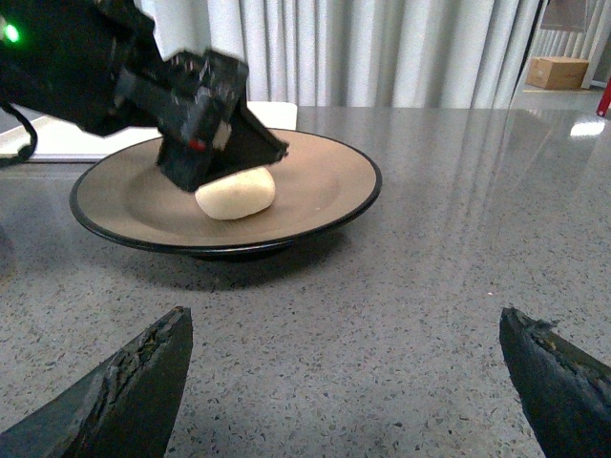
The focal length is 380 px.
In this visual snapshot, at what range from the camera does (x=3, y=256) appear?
277 mm

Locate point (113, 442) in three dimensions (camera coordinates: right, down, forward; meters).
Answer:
(-0.035, 0.038, 0.068)

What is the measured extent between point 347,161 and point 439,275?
4.82 inches

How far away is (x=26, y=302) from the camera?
0.763ft

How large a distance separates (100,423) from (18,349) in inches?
7.22

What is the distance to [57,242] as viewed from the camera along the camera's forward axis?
292mm

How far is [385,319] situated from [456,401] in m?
0.060

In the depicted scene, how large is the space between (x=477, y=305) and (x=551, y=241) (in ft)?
0.387

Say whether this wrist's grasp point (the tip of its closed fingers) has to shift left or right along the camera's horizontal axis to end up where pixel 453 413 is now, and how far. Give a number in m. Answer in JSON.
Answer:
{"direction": "right", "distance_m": 0.059}

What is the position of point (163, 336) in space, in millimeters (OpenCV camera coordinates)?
(-32, 23, 84)

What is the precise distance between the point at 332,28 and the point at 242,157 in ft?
1.662

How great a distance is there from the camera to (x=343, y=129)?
1.874 feet

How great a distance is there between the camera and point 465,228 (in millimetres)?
318

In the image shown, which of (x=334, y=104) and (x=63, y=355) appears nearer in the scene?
(x=63, y=355)

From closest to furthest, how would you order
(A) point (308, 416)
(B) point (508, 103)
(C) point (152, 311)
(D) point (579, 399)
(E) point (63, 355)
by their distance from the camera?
(D) point (579, 399)
(A) point (308, 416)
(E) point (63, 355)
(C) point (152, 311)
(B) point (508, 103)

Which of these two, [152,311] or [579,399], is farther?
[152,311]

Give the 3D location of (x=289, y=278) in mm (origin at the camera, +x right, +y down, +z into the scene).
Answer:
(-11, 30, 255)

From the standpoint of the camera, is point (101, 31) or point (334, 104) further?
point (334, 104)

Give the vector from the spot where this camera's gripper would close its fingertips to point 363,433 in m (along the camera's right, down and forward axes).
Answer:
(0.017, 0.064, 0.062)

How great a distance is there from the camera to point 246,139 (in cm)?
23.7

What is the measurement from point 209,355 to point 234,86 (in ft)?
0.450

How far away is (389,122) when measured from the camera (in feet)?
2.011

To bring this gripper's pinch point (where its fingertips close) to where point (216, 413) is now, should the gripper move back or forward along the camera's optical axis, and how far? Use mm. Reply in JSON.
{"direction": "forward", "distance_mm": 69}

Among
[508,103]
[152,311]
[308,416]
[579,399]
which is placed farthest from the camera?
[508,103]

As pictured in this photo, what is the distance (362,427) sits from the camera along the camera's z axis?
0.541 ft

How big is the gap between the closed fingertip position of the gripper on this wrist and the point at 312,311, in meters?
0.130

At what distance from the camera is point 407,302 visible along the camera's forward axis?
23.5cm
